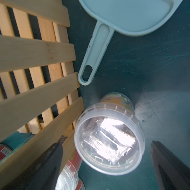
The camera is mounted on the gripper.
- Estimate the camera's range to the point at column 35, row 64. Report lengths in cm.
- Maybe 9 cm.
- Work out how far the shelf at column 18, row 54 is from the camera's viewpoint. Report lengths in cm.
- It's about 8 cm away.
- Give me the direct distance from the shelf at column 18, row 54 to the desk at column 183, row 74. Report lengths in cm.
- The distance is about 17 cm.
- Report the depth value at the desk at column 183, row 74. Report lengths in cm.
- It's 12 cm away.
- What's the distance to the point at column 180, row 115 from the camera position, in cm?
- That's 13 cm.
- How far off is the point at column 38, row 78 from whoever took this picture, in cm?
- Somewhere near 16 cm.
- For this photo, is the point at column 60, row 144 or the point at column 71, row 138 closer to the camera?
- It's the point at column 60, row 144.
